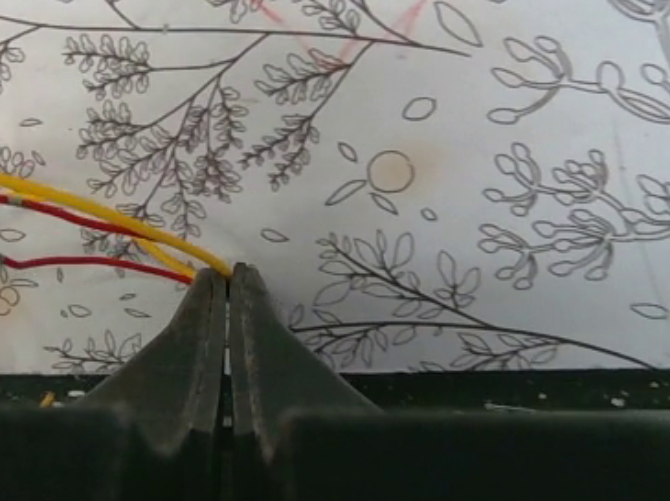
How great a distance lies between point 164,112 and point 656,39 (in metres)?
0.094

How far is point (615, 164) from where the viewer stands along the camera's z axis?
0.473ft

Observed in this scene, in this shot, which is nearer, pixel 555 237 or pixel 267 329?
pixel 267 329

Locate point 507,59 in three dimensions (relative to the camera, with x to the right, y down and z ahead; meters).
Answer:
(0.032, -0.036, 0.138)

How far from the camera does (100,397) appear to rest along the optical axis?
0.082m

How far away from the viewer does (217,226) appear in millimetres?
154

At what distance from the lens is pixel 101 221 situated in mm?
155

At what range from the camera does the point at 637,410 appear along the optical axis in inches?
6.39

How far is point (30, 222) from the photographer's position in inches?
6.15

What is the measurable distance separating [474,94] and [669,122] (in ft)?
0.117

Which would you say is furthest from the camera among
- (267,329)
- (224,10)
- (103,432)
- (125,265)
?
(125,265)

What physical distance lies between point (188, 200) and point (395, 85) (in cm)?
4.9

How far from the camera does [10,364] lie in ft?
0.557

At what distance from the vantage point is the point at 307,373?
0.304 feet

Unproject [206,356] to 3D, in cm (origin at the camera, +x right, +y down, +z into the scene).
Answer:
(-1.7, 1.4, 9.6)

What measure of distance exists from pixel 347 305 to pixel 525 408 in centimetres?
4.4

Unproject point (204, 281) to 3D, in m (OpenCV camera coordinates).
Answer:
(-0.025, 0.006, 0.134)

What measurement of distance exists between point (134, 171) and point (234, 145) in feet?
0.075

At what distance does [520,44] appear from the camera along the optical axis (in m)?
0.137

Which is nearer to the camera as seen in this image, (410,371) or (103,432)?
(103,432)

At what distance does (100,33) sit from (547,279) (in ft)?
0.342

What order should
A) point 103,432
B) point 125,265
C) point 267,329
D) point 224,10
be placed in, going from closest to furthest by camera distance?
point 103,432 → point 267,329 → point 224,10 → point 125,265

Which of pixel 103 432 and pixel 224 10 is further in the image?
pixel 224 10
